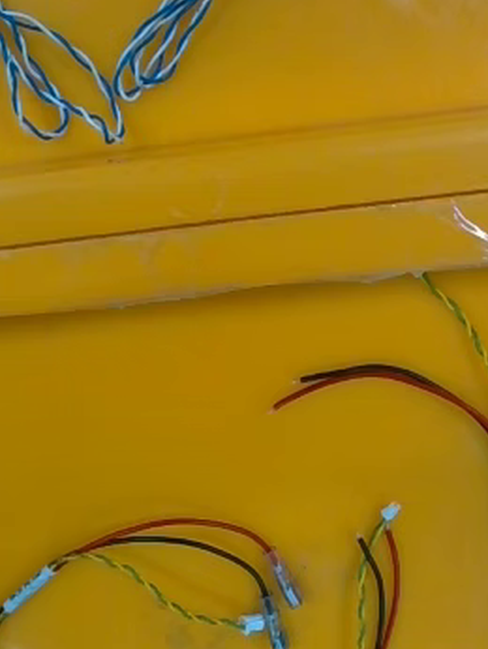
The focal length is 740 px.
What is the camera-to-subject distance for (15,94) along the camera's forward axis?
8.52 inches

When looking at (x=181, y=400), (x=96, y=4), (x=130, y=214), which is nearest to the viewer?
(x=130, y=214)

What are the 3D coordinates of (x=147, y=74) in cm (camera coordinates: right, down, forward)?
(-2.8, -7.3, 22.0)

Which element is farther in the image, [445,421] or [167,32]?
[445,421]

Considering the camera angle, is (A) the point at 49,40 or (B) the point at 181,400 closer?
(A) the point at 49,40

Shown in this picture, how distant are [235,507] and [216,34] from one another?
148mm

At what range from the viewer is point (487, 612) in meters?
0.260

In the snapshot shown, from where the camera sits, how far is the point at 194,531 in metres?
0.248

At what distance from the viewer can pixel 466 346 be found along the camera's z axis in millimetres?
241

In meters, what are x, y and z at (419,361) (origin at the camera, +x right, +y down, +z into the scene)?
(0.055, 0.012, 0.241)

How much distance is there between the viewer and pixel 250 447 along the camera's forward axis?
0.243m

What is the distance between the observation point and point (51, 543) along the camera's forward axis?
0.811ft

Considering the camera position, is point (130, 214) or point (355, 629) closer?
point (130, 214)

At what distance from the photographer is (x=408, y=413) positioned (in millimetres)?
244

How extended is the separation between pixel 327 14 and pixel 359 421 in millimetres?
123

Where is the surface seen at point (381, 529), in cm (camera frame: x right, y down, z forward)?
(4.7, 7.0, 25.1)

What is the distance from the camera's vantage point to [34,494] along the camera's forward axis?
243 mm

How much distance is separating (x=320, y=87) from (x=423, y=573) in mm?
163

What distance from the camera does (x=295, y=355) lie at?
238mm

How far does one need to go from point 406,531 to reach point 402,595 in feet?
0.080

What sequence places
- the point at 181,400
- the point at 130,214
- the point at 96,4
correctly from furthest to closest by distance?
the point at 181,400 → the point at 96,4 → the point at 130,214

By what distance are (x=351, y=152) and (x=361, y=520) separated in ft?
0.443
